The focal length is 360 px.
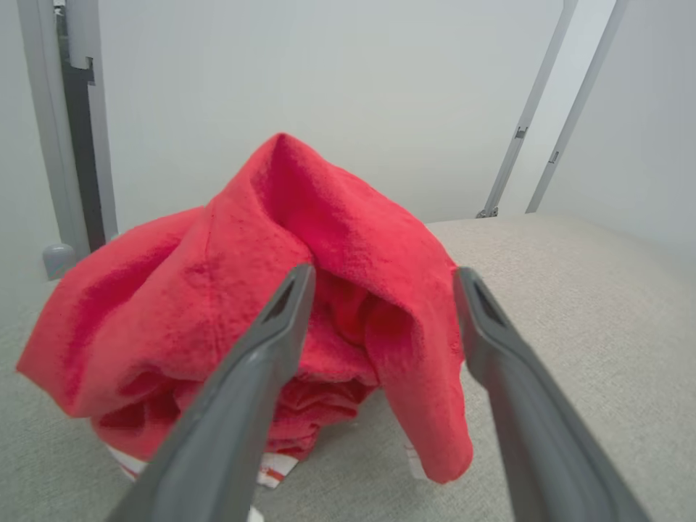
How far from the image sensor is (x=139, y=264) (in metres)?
0.160

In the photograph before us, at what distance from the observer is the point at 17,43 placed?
41.8 cm

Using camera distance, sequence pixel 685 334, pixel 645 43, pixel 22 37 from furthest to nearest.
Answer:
1. pixel 645 43
2. pixel 22 37
3. pixel 685 334

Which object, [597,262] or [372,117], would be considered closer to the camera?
[597,262]

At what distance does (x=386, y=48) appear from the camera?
67.5 centimetres

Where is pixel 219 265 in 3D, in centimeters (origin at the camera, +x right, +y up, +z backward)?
(-4.6, -0.2, -13.4)

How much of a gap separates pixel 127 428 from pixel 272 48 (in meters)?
0.579

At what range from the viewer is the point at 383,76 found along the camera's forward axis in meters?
0.703

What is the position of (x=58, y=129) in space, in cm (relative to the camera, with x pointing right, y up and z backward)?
(-37.4, 17.1, -48.4)

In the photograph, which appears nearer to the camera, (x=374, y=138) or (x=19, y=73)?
(x=19, y=73)

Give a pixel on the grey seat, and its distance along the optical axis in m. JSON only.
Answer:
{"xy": [615, 327], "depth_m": 0.353}

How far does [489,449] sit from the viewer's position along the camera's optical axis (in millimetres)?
217

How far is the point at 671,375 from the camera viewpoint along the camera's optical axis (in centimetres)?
30.3

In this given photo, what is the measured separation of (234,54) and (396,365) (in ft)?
1.851

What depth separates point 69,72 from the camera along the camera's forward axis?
18.04 inches

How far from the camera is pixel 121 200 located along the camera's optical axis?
57.4 cm

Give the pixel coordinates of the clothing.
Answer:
(215,290)

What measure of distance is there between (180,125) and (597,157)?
912 mm

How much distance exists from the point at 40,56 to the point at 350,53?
44.3cm
